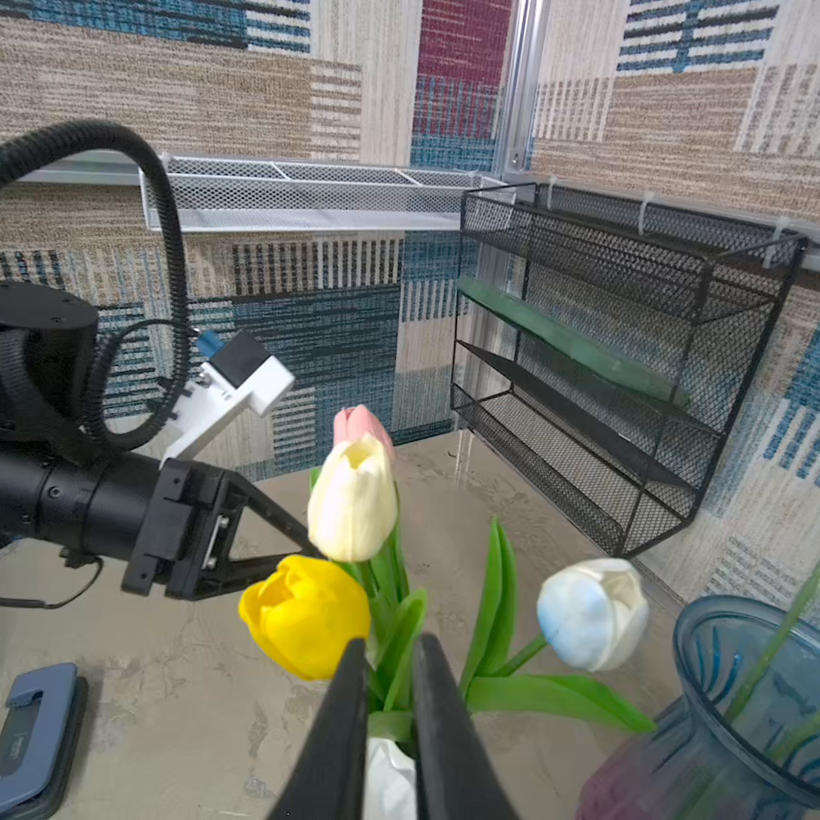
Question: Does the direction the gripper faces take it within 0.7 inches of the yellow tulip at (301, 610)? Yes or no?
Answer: No

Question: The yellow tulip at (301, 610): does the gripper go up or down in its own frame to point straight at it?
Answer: Down

